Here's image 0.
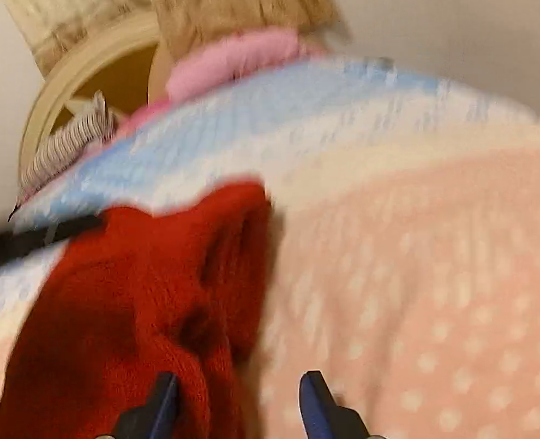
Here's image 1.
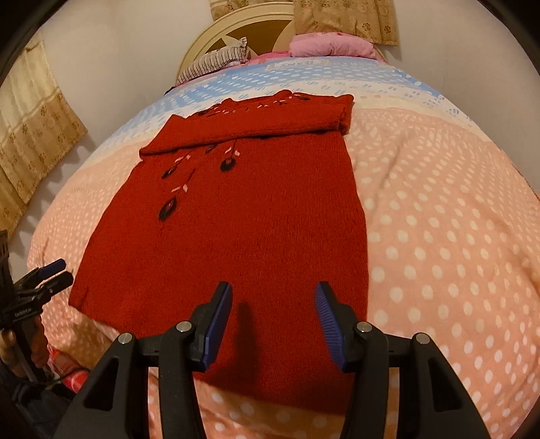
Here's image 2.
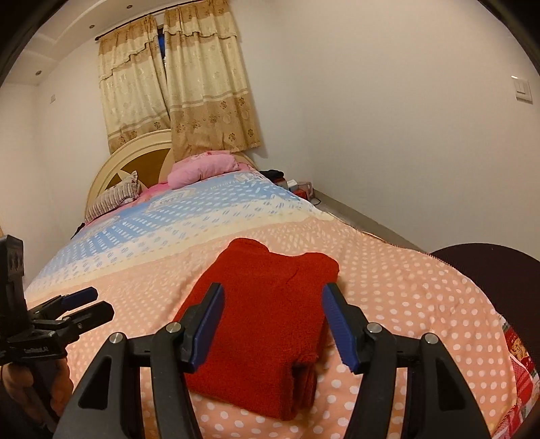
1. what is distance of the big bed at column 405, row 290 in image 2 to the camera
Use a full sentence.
The big bed at column 405, row 290 in image 2 has a depth from the camera of 25.8 centimetres.
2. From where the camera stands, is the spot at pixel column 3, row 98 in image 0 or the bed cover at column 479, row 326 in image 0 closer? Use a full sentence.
For the spot at pixel column 3, row 98 in image 0 versus the bed cover at column 479, row 326 in image 0, closer to the camera is the bed cover at column 479, row 326 in image 0.
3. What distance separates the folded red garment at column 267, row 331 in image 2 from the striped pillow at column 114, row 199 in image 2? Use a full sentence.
The segment joining the folded red garment at column 267, row 331 in image 2 and the striped pillow at column 114, row 199 in image 2 has a length of 192.8 centimetres.
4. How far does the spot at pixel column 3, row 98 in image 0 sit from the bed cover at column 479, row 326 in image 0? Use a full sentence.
The direct distance between the bed cover at column 479, row 326 in image 0 and the spot at pixel column 3, row 98 in image 0 works out to 228.5 centimetres.
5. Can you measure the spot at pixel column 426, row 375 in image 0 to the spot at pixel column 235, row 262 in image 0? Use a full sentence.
The actual distance between the spot at pixel column 426, row 375 in image 0 and the spot at pixel column 235, row 262 in image 0 is close to 12.7 centimetres.
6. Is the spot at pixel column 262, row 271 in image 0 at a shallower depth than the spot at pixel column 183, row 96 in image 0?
yes
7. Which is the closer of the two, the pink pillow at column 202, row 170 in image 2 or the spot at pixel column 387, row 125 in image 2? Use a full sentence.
Of the pink pillow at column 202, row 170 in image 2 and the spot at pixel column 387, row 125 in image 2, the one in front from the camera's view is the spot at pixel column 387, row 125 in image 2.
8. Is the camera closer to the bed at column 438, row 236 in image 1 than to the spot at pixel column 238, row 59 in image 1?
yes
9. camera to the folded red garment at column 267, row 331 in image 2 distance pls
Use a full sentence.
The photo places the folded red garment at column 267, row 331 in image 2 at a depth of 20.4 centimetres.
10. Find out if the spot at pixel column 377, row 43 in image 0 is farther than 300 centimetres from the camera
no
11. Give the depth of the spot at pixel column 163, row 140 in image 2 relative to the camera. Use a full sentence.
The estimated depth of the spot at pixel column 163, row 140 in image 2 from the camera is 164.5 centimetres.
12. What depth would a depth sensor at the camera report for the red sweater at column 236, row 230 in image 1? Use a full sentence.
The estimated depth of the red sweater at column 236, row 230 in image 1 from the camera is 17.5 centimetres.
